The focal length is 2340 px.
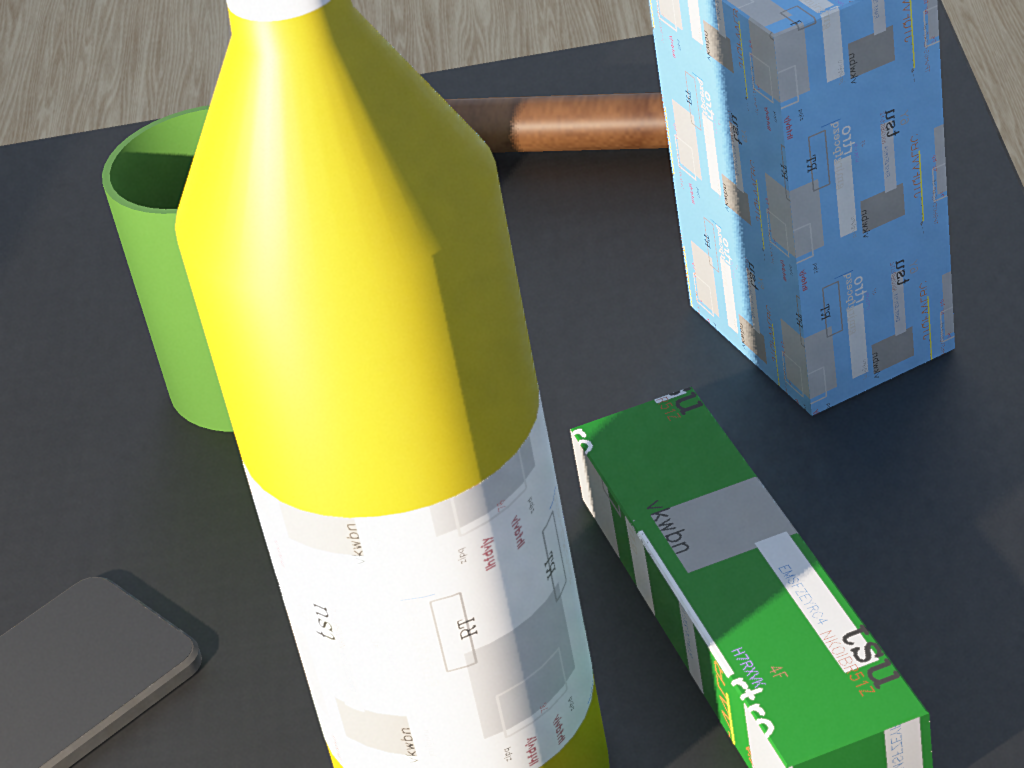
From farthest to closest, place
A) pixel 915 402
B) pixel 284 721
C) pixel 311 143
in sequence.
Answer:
1. pixel 915 402
2. pixel 284 721
3. pixel 311 143

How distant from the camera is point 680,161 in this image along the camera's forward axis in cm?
90.5

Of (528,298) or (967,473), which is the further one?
(528,298)

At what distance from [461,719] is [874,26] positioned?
28.6 centimetres

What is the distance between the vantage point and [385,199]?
0.595m

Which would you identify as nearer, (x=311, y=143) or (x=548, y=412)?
(x=311, y=143)

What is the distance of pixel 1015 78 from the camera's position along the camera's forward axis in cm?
216.4

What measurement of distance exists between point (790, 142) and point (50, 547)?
1.059 ft

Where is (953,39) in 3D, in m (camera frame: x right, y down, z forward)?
(0.205, -0.160, 1.088)

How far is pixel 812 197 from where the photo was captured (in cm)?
83.3

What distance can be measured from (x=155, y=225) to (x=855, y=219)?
26.1cm

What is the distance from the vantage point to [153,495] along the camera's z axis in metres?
0.915

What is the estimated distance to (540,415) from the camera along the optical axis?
67.2 centimetres

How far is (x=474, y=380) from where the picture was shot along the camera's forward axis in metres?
0.630

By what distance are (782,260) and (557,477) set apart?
4.67 inches

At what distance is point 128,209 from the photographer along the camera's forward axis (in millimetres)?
883

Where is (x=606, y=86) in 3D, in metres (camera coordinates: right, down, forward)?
(0.045, -0.140, 1.103)

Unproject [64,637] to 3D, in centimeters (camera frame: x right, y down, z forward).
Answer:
(-16.2, 9.2, 84.6)

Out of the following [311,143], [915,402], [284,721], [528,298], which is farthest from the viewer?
[528,298]

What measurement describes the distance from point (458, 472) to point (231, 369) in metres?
0.068

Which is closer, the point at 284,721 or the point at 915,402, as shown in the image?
the point at 284,721

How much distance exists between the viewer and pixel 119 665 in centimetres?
83.0

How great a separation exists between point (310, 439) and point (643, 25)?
176.9 cm
